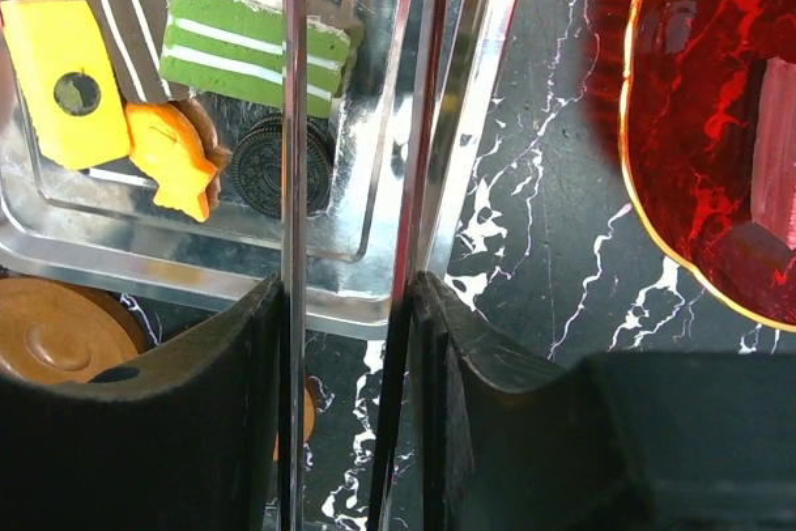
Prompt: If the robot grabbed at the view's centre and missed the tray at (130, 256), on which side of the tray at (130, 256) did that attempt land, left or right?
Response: right

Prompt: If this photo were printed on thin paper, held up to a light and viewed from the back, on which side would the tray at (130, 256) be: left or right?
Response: right

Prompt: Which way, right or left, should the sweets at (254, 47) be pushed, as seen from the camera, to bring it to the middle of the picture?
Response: right

